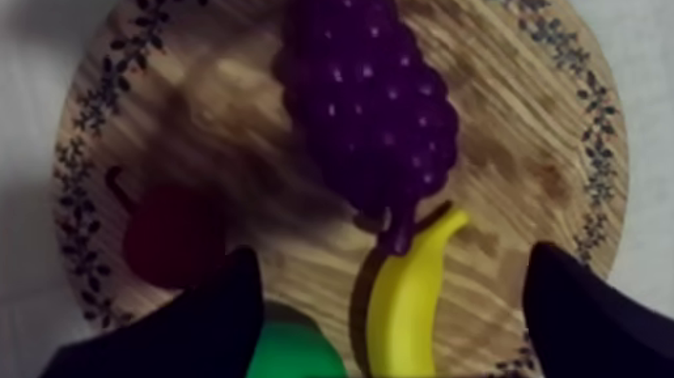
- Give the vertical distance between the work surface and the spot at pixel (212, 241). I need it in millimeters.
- 38 mm
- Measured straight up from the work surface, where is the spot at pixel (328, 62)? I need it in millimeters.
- 45 mm
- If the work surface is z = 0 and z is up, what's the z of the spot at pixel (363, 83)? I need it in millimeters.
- 48 mm
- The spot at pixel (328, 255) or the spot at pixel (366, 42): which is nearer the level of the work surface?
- the spot at pixel (328, 255)
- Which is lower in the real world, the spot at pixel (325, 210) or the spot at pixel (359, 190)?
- the spot at pixel (325, 210)
